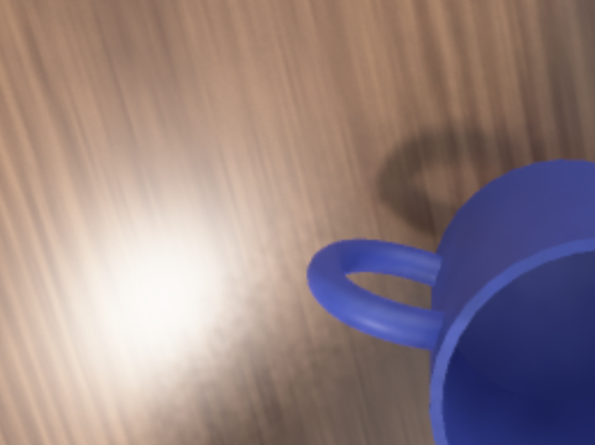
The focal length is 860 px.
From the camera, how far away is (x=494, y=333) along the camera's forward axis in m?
0.278

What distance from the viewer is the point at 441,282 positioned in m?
0.239

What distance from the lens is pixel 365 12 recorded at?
0.846 feet

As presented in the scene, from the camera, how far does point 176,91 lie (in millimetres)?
274

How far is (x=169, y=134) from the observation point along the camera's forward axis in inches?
10.98
